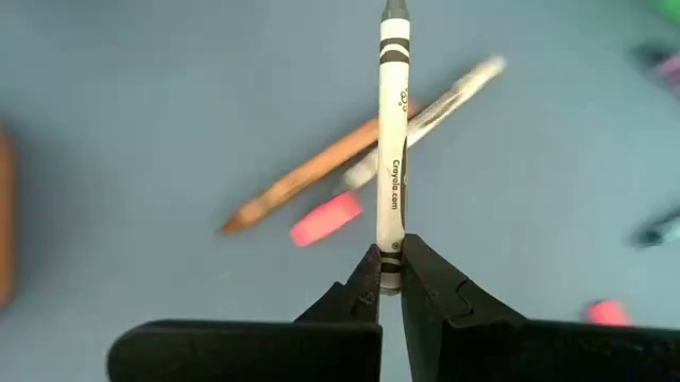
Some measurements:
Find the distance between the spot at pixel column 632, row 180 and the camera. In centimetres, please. 15.7cm
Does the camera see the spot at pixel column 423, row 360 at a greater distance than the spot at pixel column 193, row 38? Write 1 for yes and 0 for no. 0
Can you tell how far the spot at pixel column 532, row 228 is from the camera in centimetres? 15.1cm
